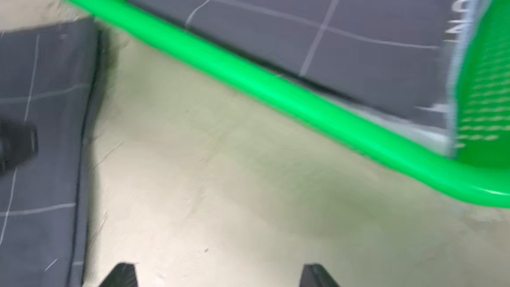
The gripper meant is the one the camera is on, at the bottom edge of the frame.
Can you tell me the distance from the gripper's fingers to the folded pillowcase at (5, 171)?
4.3 inches
